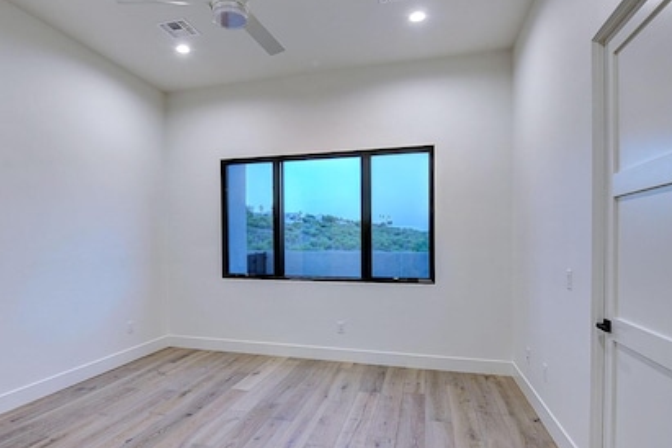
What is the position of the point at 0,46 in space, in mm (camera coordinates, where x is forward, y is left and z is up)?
(2888, 2496, 1315)

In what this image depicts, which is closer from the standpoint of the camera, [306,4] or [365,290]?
[306,4]

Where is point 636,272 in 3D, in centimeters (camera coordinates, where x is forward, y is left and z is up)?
(196, -128, -22)

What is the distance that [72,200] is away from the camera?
11.4 feet

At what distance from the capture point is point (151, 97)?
15.2 feet

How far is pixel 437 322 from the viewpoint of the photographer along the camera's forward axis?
4214mm

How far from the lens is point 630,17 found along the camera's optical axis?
80.4 inches

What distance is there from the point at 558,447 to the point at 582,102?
6.53 feet

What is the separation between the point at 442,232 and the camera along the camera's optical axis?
13.9 ft

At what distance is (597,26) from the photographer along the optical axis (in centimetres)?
224

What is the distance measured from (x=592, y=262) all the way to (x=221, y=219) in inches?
141

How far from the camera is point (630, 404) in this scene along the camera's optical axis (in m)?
1.97

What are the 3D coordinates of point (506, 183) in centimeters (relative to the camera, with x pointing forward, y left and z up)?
(415, -155, 36)

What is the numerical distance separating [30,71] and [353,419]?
3.66 metres

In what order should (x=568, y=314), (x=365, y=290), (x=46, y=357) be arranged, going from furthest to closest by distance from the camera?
1. (x=365, y=290)
2. (x=46, y=357)
3. (x=568, y=314)

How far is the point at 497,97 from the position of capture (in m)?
4.20

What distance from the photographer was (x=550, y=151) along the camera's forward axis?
296 cm

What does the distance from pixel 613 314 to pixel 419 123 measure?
265 cm

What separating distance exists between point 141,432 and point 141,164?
9.48 ft

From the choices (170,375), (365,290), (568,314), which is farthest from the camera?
(365,290)

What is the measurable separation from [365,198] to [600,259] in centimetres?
247

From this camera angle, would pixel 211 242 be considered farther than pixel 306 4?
Yes
